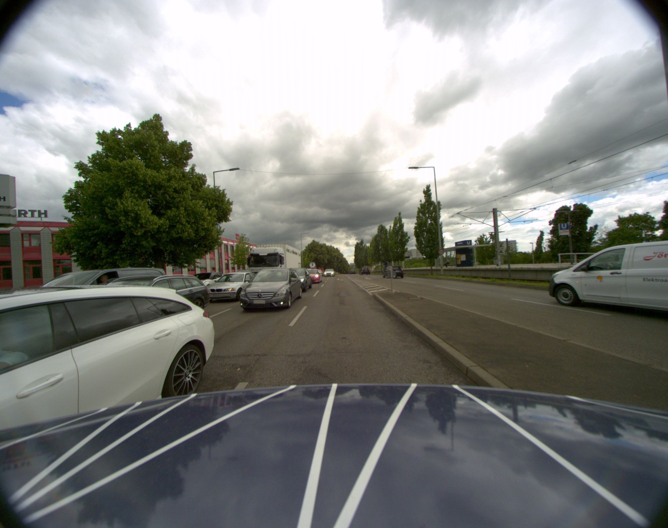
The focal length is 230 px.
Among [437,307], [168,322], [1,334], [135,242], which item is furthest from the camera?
[135,242]

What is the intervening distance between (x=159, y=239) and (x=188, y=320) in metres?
13.7

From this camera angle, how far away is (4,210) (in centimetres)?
1628

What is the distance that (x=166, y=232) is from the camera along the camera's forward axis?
542 inches

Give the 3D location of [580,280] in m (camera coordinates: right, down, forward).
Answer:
(7.46, 0.42, 7.13)

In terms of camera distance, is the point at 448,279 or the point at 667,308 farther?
the point at 448,279

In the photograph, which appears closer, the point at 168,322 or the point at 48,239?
the point at 168,322

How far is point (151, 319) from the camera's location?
250 cm

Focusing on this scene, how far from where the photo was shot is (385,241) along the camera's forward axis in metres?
43.3

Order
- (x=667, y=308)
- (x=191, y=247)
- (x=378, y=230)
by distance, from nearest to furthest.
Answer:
(x=667, y=308), (x=191, y=247), (x=378, y=230)

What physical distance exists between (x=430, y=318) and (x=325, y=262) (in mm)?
70247

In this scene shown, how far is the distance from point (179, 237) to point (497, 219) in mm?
29700

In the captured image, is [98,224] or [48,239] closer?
[98,224]

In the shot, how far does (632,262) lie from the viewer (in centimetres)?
597

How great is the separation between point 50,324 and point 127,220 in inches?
529

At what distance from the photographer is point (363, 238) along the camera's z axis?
76521 mm

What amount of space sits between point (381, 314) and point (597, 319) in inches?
225

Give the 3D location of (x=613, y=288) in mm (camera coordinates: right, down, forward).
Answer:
(7394, 573, 6235)

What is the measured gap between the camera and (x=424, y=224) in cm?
2570

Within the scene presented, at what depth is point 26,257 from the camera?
24.5 metres

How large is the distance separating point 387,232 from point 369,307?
1378 inches

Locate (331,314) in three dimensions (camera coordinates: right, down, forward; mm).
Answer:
(-140, 1640, 8094)

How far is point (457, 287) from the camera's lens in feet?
49.8
